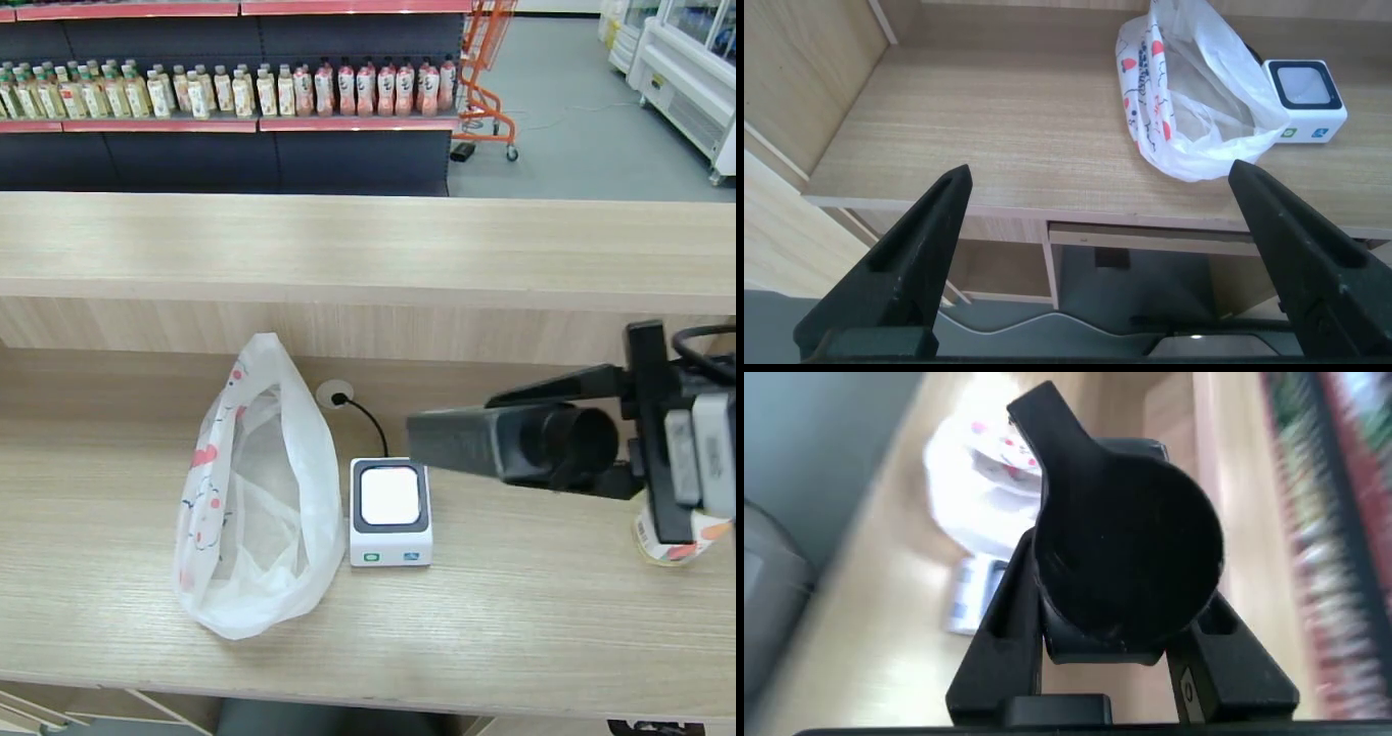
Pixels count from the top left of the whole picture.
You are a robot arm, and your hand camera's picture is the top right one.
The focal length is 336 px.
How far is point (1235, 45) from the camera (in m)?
0.467
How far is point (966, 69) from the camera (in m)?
0.543
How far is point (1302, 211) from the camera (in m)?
0.097
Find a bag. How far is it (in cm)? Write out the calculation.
Pixel: (1190, 101)
Edges: (1127, 123), (1251, 54)
Apparent span = √((1251 - 1127)² + (123 - 54)²) = 142 px
Real span ≈ 20.1 cm
Distance = focal length × real span / apparent span = 336 × 20.1 / 142 = 47.6 cm
